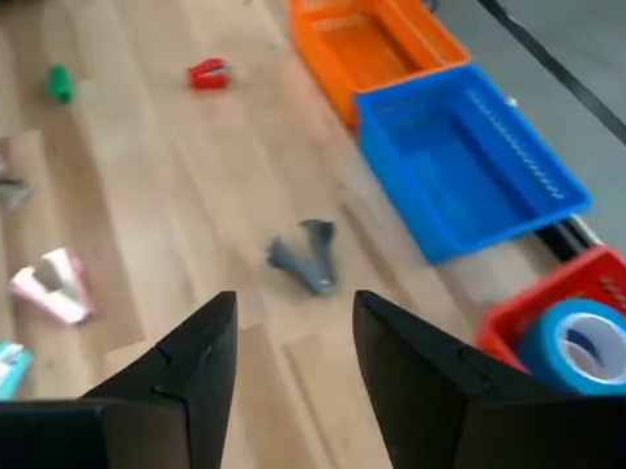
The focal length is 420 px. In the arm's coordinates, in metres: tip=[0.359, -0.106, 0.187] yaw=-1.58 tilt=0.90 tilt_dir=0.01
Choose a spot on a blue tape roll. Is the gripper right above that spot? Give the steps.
Blue tape roll: pixel (581, 341)
Where the gripper would land: (286, 417)
Gap right in the picture ≈ 0.190 m
Gap up in the picture ≈ 0.040 m
Picture right, in the arm's axes = (cos(yaw), sin(yaw)) = (cos(-1.58), sin(-1.58)) = (-0.009, -1.000)
Picture up, in the arm's axes = (-sin(yaw), cos(yaw)) = (1.000, -0.009)
Move = gap right × picture right + gap up × picture up = 0.190 × (-0.009, -1.000) + 0.040 × (1.000, -0.009) = (0.038, -0.190) m
Target = tip + move = (0.359, -0.106) + (0.038, -0.190) = (0.397, -0.296) m
Distance to move = √(0.038² + (-0.190)²) = 0.194 m
Lined up (within 0.02 m)? 0.194 ≥ 0.02, so no
